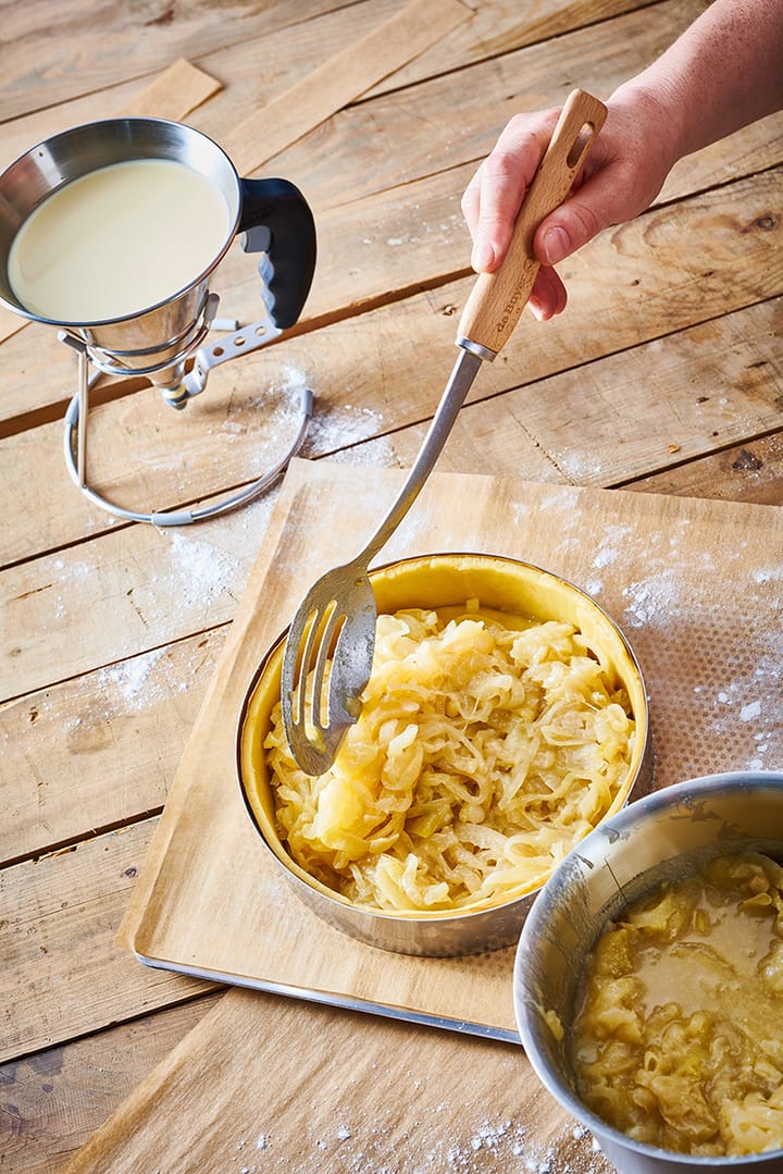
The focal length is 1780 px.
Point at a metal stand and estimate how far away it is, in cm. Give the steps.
Position in the image: (175, 399)
Endpoints: (64, 444), (311, 392)
Size in pixels = √((311 - 64)² + (444 - 392)²) = 252 px
Actual size ≈ 14.0 cm
Depth = focal length · actual size / size in pixels = 1780 · 14.0 / 252 = 98.9 cm
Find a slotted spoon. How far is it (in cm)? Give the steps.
Position in the image: (346, 589)
Endpoints: (295, 757), (586, 95)
Size in pixels = √((586 - 295)² + (757 - 95)²) = 723 px
Actual size ≈ 32.0 cm
Depth = focal length · actual size / size in pixels = 1780 · 32.0 / 723 = 78.8 cm
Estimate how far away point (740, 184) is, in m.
1.047
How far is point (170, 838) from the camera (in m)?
0.825
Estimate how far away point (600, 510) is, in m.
0.891
